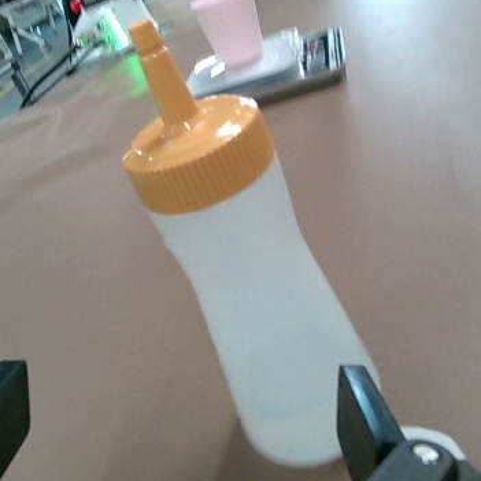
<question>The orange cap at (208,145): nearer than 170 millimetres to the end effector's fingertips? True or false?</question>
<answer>true</answer>
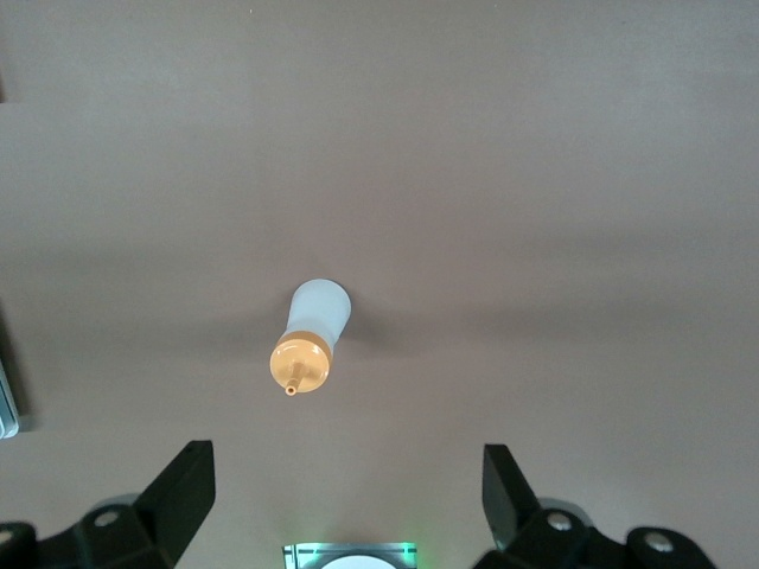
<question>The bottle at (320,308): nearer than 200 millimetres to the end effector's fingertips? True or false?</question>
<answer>false</answer>
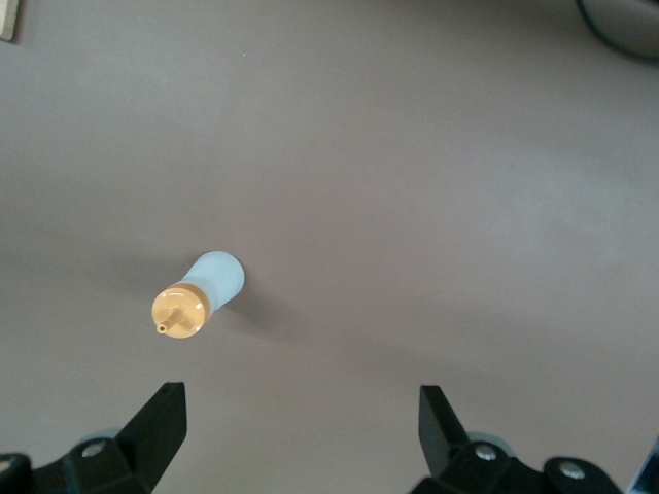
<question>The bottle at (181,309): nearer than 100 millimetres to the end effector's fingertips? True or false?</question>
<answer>false</answer>
